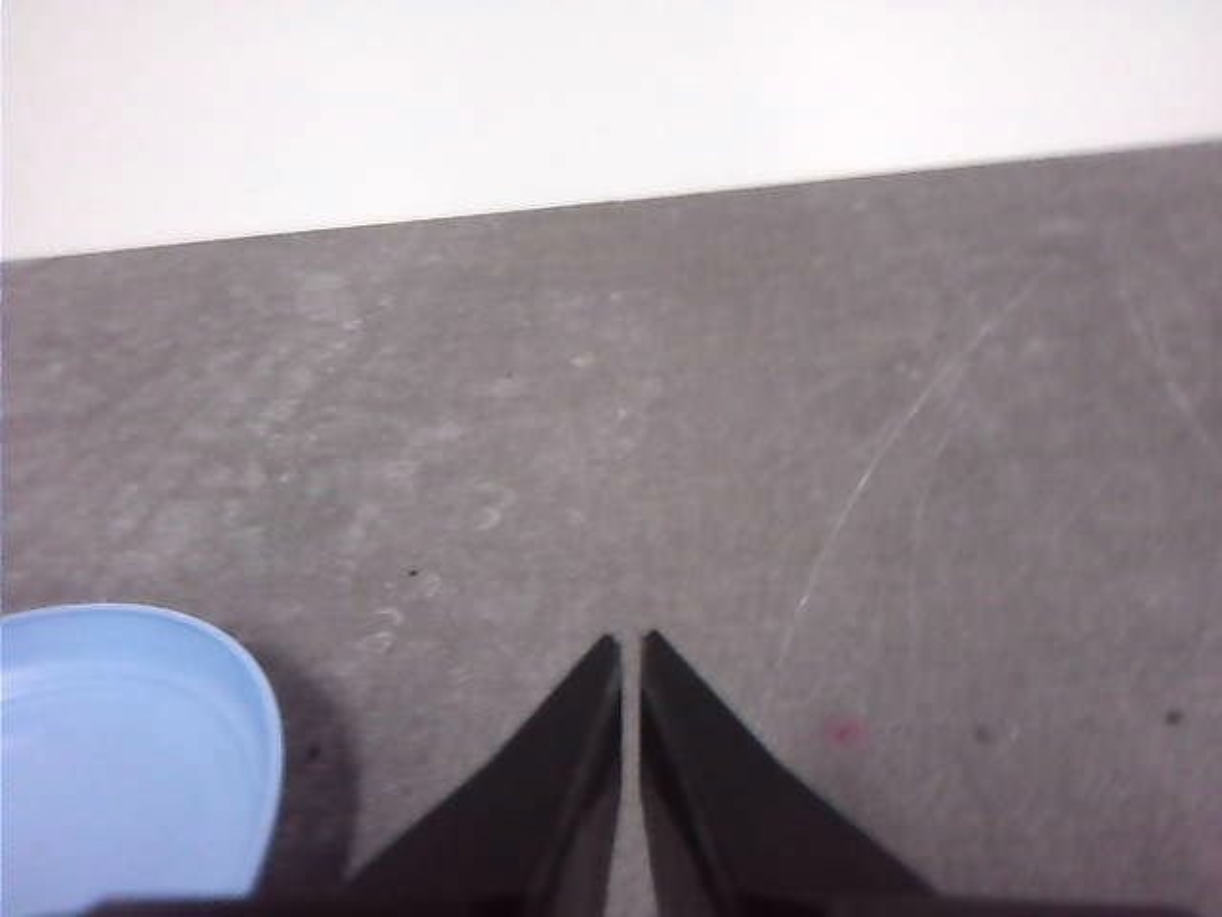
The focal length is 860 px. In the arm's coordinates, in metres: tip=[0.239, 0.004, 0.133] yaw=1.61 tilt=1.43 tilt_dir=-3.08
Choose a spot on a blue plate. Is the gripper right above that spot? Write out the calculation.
Blue plate: at (142, 753)
Going straight down, the gripper lands: below the image
Error right in the image: about -0.172 m
Error up in the image: about 0.098 m
Image right, in the arm's axes = (cos(yaw), sin(yaw)) = (cos(1.61), sin(1.61)) = (-0.039, 0.999)
Image up, in the arm's axes = (-sin(yaw), cos(yaw)) = (-0.999, -0.039)
Move = error right * image right + error up * image up = -0.172 * (-0.039, 0.999) + 0.098 * (-0.999, -0.039) = (-0.091, -0.176) m
Target = tip + move = (0.239, 0.004) + (-0.091, -0.176) = (0.148, -0.172) m
Distance to move = sqrt((-0.091)^2 + (-0.176)^2) = 0.198 m
Lined up (within 0.02 m)? 0.198 >= 0.02, so no
